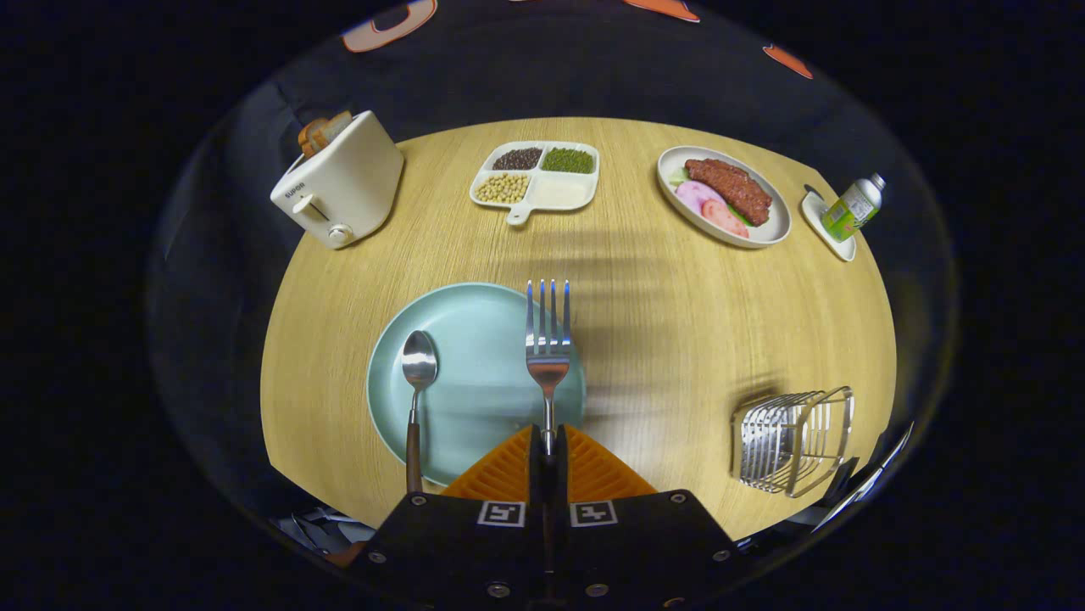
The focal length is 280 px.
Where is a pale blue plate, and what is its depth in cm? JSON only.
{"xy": [480, 404], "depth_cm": 24.2}
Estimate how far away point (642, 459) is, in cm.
21.6
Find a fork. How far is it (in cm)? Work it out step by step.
Pixel: (544, 370)
Opposite edges: (527, 367), (569, 367)
Span in pixels = 569 − 527 = 42 px
Physical span ≈ 2.4 cm
Depth = focal length × physical span / span in pixels = 280 × 2.4 / 42 = 16.0 cm
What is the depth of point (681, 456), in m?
0.212
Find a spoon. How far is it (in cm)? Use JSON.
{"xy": [420, 357], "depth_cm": 25.3}
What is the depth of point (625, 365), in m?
0.250
